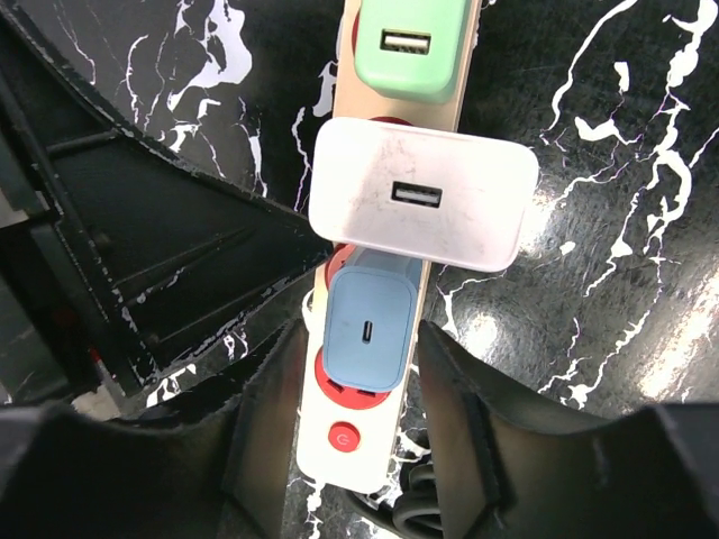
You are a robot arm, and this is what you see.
1. What would a ruler say the white plug at (421, 197) is, lengthwise, in centimeters?
5.3
2. What's the white plug at (421, 197)'s width, in centimeters?
3.1
3. Tell me how far into the scene the socket at (371, 446) sits, measured from the camera. [centimeters]
20.6
4. distance the green plug at (404, 46) and the blue plug at (365, 320)
[centimeters]
7.7
